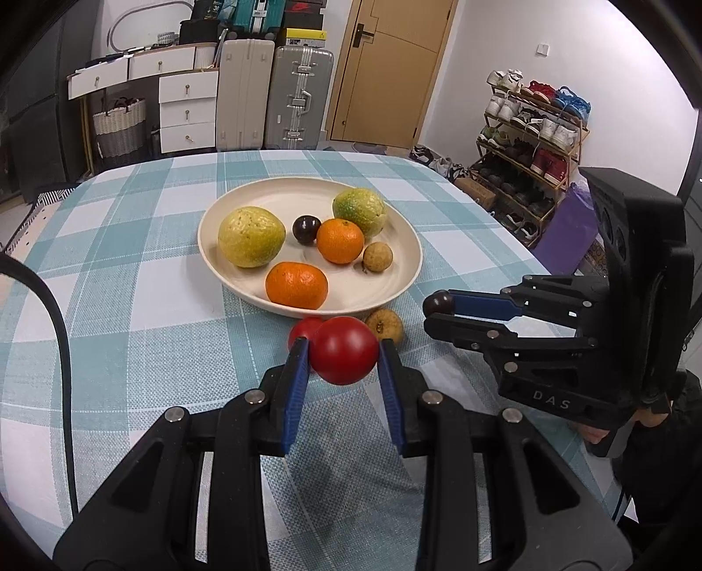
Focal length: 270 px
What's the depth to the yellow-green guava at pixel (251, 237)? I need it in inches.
8 inches
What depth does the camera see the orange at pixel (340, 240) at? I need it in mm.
246 millimetres
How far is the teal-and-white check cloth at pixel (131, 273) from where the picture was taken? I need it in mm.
205 millimetres
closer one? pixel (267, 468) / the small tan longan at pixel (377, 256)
pixel (267, 468)
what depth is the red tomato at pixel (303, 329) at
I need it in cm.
17 centimetres
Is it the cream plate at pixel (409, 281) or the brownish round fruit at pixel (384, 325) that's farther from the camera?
the cream plate
